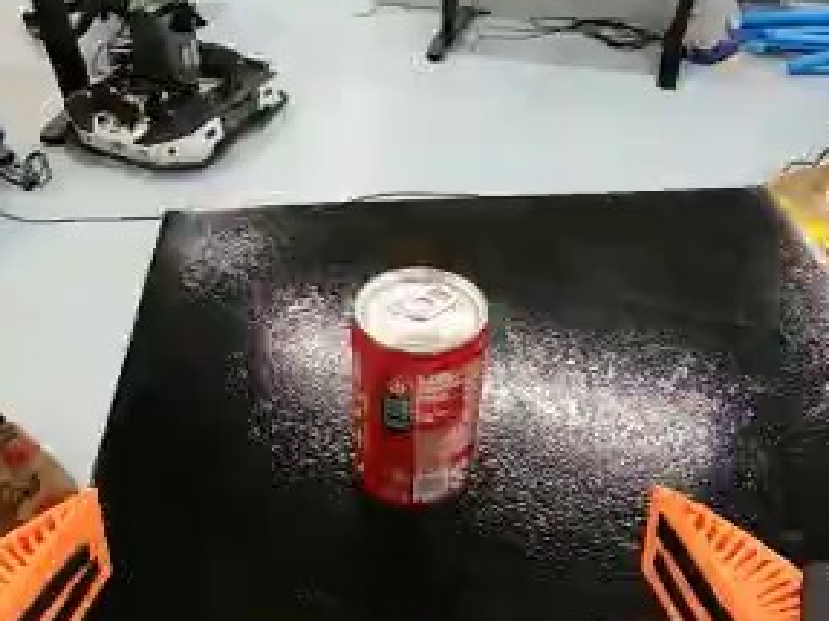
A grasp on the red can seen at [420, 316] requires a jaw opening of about 53 mm.
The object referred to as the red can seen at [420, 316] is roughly 112 mm long.
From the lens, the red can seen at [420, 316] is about 282 mm away.
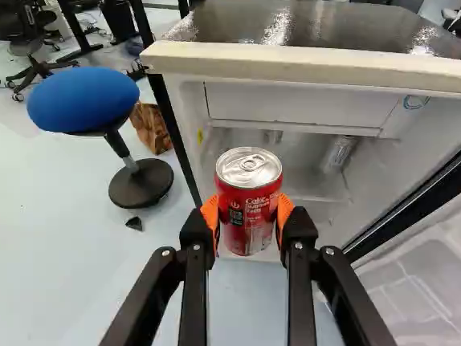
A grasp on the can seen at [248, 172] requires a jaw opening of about 47 mm.
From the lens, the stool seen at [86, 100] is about 553 mm away.
